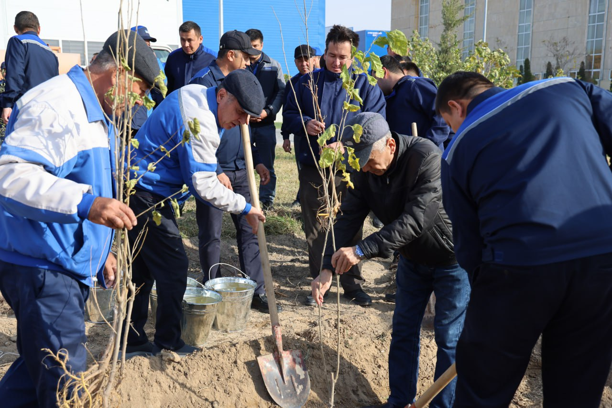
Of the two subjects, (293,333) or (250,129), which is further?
(250,129)

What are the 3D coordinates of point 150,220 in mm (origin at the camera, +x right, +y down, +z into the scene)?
(-974, 102, 3445)

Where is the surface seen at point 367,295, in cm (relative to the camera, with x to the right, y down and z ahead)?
(57, 83, 502)

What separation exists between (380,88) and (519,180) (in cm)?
333

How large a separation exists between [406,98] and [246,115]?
2.14 metres

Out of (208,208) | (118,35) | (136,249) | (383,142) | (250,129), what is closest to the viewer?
(118,35)

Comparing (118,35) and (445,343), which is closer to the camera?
(118,35)

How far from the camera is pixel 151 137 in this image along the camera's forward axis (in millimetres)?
3439

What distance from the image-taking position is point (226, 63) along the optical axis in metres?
4.80

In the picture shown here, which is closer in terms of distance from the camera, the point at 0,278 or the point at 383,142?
the point at 0,278

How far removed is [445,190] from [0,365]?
3.16m

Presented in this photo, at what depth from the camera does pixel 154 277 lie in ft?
11.9

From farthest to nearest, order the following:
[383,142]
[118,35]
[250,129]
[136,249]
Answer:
[250,129] > [136,249] > [383,142] > [118,35]

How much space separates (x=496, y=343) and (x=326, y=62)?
10.7 ft

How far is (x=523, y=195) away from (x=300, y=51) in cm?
530

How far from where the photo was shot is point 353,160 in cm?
284

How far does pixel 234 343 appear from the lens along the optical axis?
3660mm

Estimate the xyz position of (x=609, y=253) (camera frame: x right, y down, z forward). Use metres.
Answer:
(1.13, 0.18, 2.05)

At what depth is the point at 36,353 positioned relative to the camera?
217 centimetres

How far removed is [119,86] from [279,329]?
200 centimetres

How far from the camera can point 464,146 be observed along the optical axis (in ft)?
7.13

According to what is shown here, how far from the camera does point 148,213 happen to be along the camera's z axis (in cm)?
351

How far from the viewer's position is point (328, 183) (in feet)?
11.1
